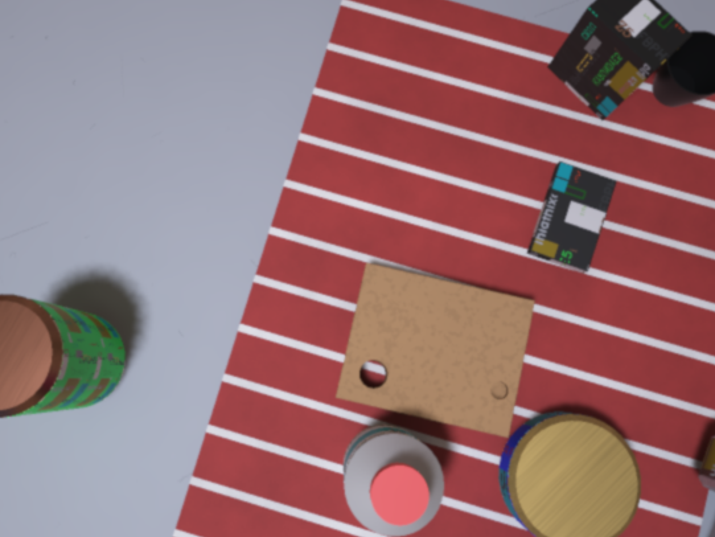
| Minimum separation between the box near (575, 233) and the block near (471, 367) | 3.5 cm |
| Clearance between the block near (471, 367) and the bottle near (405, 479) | 1.0 cm |
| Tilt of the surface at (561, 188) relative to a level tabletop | 1° |
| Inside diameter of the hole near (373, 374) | 1.9 cm |
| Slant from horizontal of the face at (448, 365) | 0° |
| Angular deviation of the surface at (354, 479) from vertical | 33° |
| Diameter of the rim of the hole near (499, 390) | 1.2 cm |
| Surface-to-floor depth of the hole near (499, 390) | 0.6 cm |
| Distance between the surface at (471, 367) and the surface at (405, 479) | 12.4 cm |
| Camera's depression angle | 81° |
